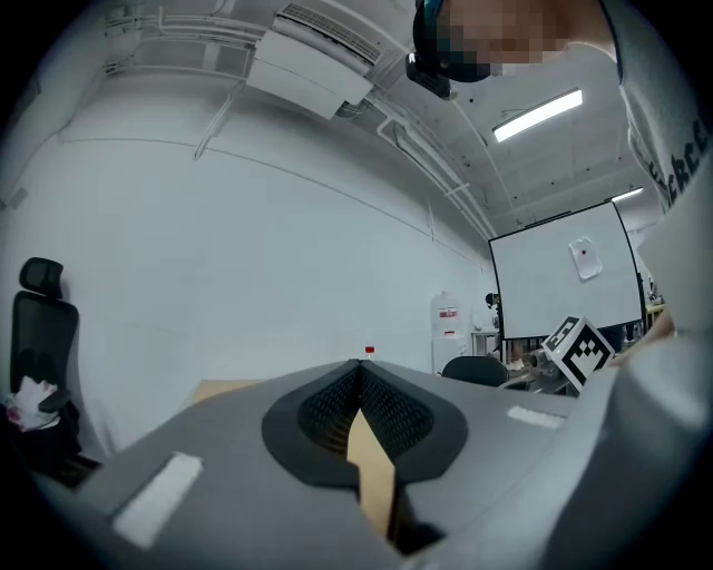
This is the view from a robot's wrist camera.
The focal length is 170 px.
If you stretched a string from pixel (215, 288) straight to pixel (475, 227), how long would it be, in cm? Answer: about 365.6 centimetres
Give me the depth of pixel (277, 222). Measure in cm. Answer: about 94.1 centimetres
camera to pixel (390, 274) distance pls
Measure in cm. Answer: about 145.0 centimetres
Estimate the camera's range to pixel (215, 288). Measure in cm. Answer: about 68.6 centimetres
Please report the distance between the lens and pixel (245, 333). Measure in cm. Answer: about 73.6 centimetres
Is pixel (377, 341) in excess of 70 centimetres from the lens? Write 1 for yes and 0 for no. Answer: 1
